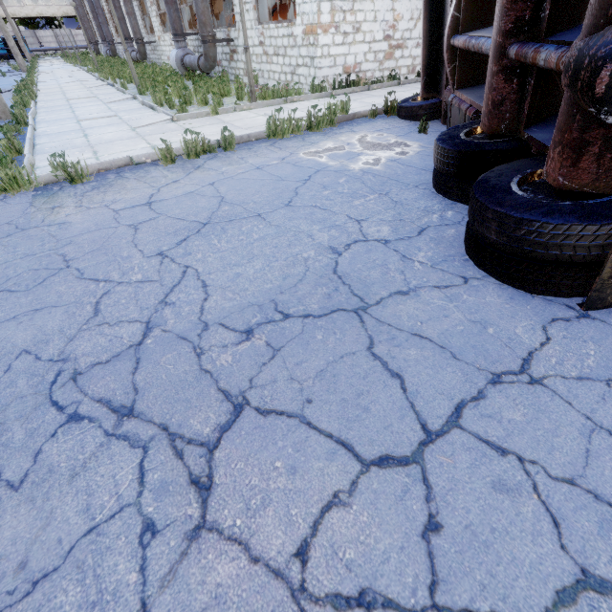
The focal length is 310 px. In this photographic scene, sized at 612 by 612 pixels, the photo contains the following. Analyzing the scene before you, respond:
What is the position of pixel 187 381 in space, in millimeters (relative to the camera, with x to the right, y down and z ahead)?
(-731, 465, 1894)

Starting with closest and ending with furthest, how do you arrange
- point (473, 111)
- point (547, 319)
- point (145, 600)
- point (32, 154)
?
point (145, 600), point (547, 319), point (473, 111), point (32, 154)

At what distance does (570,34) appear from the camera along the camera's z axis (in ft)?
8.08

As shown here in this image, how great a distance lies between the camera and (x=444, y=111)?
6.23 m

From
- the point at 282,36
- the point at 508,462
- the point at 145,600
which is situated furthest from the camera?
the point at 282,36

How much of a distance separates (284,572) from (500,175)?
10.3 feet

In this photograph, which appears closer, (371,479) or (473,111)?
(371,479)

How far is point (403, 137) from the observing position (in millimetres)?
5812

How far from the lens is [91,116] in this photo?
8.65 meters

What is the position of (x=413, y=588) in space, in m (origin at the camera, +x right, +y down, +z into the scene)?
(0.41, 1.07, 1.15)

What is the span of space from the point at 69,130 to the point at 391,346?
31.3 feet

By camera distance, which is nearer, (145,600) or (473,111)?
(145,600)

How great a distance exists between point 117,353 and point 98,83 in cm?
1938

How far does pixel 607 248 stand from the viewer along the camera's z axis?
6.45 feet

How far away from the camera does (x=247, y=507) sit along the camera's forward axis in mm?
1375

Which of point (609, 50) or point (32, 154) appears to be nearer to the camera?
point (609, 50)

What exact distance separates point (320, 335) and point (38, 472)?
5.51 feet

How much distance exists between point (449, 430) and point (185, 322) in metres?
1.86

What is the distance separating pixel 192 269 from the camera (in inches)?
110

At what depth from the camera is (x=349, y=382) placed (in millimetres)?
1840

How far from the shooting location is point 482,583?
1.16 m

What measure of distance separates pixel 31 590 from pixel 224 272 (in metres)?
2.13

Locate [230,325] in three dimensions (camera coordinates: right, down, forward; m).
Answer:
(-0.55, 0.14, 2.24)
